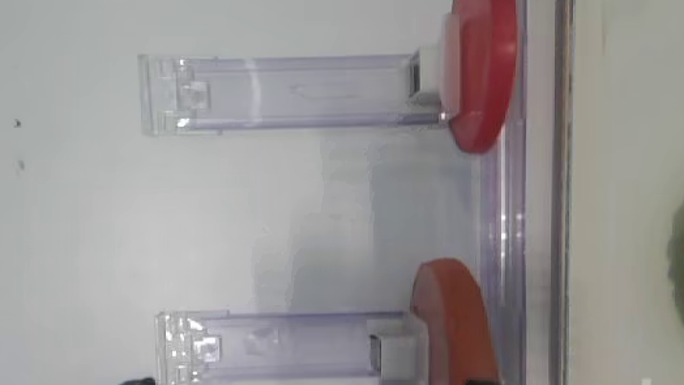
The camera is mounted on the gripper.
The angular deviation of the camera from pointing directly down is 5°.
